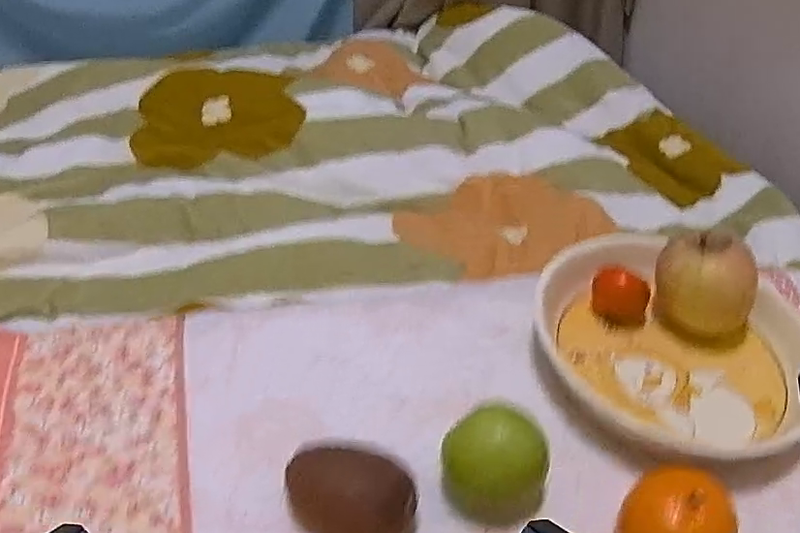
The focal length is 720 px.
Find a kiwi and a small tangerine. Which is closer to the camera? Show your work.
Kiwi: pixel (350, 498), depth ≈ 32.6 cm
Small tangerine: pixel (621, 295), depth ≈ 42.7 cm
Comparison: 32.6 < 42.7
Closer: kiwi
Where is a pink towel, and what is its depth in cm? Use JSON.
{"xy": [377, 365], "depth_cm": 43.2}
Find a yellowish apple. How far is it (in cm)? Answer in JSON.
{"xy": [706, 285], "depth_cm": 39.3}
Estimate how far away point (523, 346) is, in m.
0.437
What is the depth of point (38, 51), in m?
1.383
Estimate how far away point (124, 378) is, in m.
0.433
